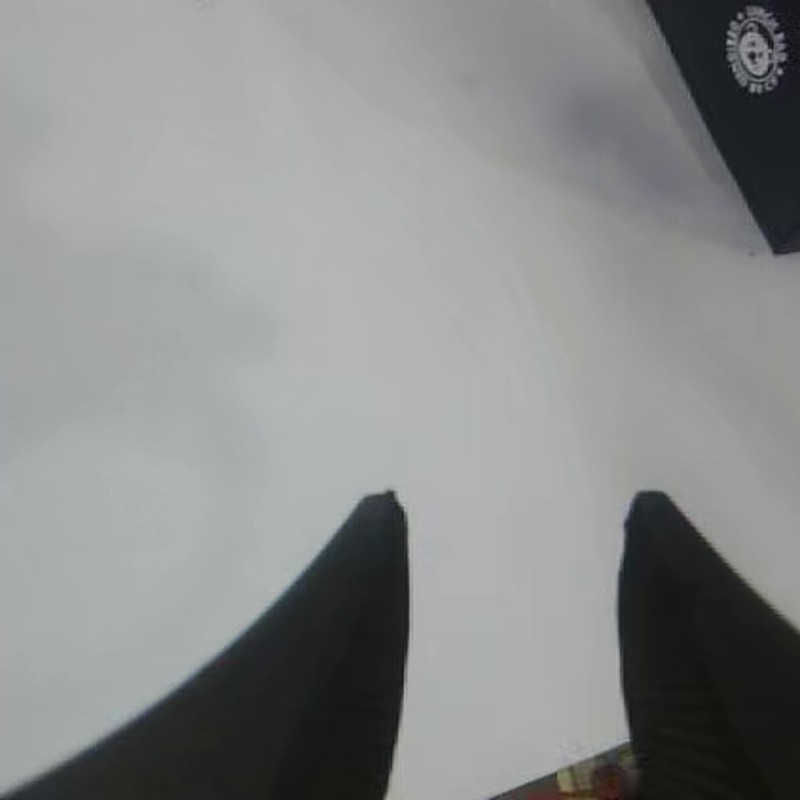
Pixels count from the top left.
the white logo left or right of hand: Right.
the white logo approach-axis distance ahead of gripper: 289 millimetres.
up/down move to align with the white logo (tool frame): 43 millimetres up.
